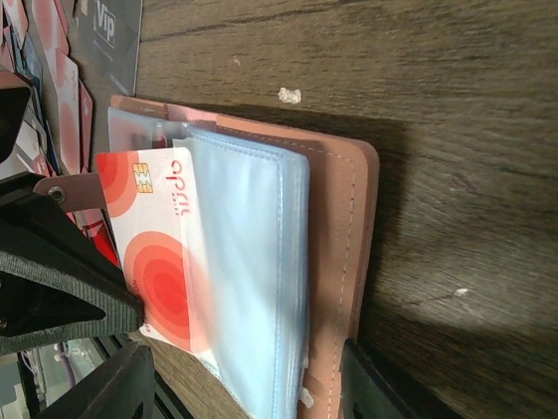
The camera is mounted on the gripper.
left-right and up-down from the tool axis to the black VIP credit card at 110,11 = 6.6 cm to the left and 8.6 cm up
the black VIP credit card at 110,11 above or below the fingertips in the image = above
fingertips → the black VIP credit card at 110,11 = 17.7 cm
